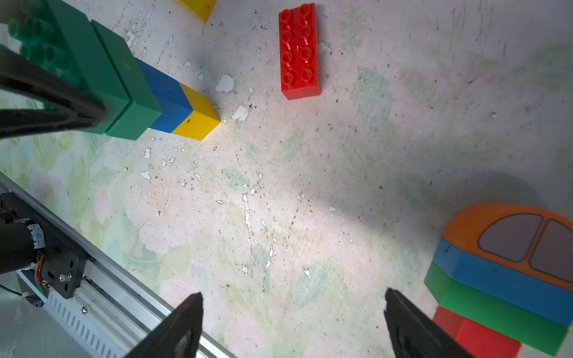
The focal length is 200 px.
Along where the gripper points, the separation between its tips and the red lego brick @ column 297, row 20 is 14.6 centimetres.
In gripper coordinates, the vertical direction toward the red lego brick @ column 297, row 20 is up.
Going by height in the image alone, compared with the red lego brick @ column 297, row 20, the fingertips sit lower.
